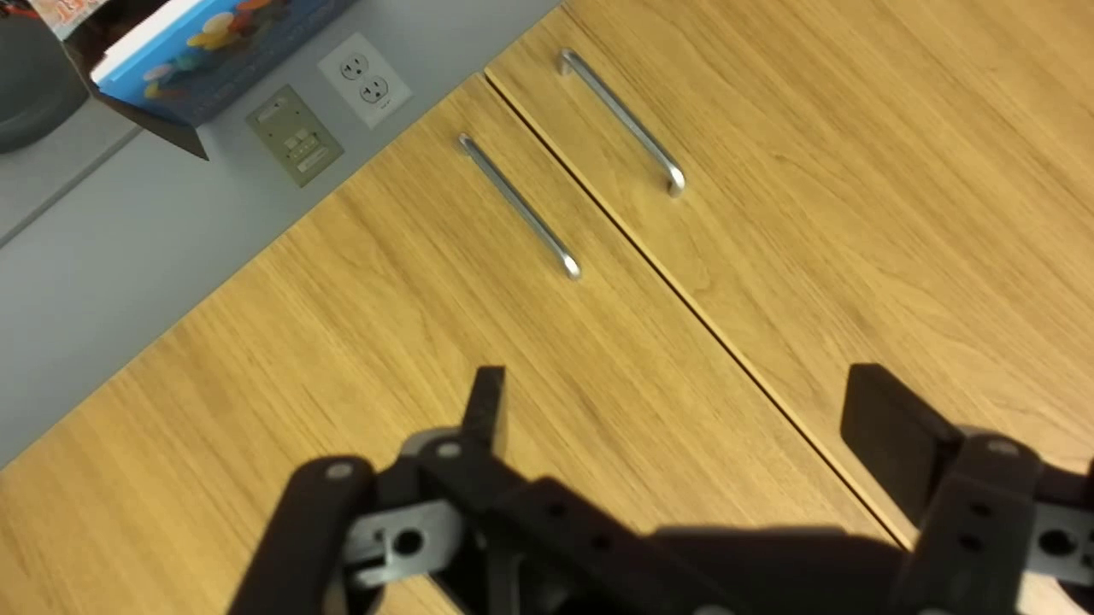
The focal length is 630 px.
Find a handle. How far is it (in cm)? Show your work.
Pixel: (520, 206)
Edges: (462, 134), (579, 277)
Size in pixels = √((579 - 462)² + (277 - 134)²) = 185 px
True size ≈ 11.4 cm
Depth = focal length × true size / size in pixels = 630 × 11.4 / 185 = 38.8 cm
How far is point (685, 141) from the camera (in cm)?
37.3
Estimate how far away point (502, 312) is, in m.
0.373
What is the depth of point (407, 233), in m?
0.384
